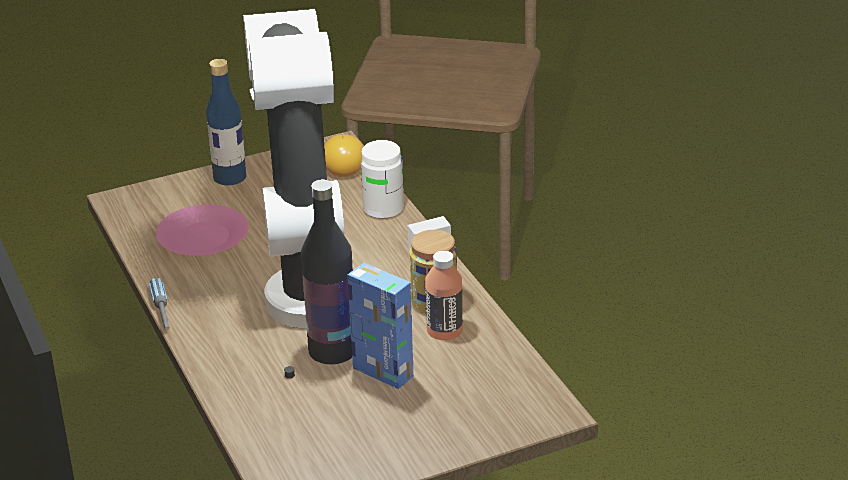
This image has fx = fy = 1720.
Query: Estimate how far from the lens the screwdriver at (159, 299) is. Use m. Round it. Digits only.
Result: 2.8
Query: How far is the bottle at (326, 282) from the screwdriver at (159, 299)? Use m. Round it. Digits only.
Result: 0.3
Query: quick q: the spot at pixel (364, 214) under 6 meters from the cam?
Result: yes
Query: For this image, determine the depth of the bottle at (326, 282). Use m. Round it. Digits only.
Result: 2.6
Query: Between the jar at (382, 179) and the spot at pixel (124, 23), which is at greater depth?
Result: spot at pixel (124, 23)
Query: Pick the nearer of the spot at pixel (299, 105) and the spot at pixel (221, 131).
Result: spot at pixel (299, 105)
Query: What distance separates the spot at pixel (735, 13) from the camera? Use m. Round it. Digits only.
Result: 5.6
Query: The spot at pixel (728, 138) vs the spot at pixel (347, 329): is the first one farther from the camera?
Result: yes
